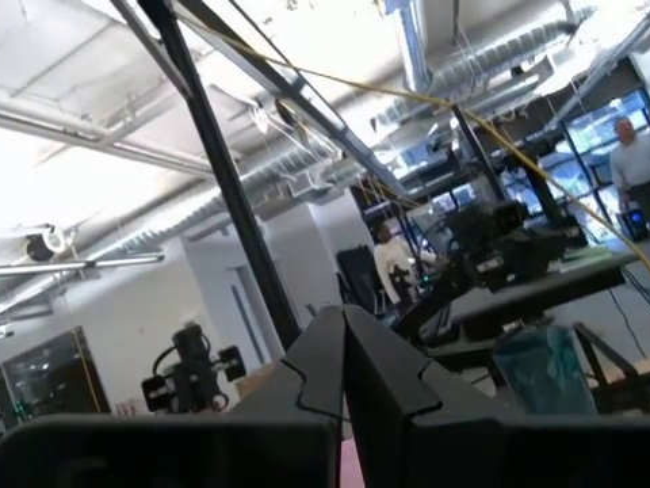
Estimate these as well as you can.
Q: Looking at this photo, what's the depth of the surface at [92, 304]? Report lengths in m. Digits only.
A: 5.12
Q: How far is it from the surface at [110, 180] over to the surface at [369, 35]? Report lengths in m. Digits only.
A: 2.60
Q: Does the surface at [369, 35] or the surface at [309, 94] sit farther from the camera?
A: surface at [369, 35]
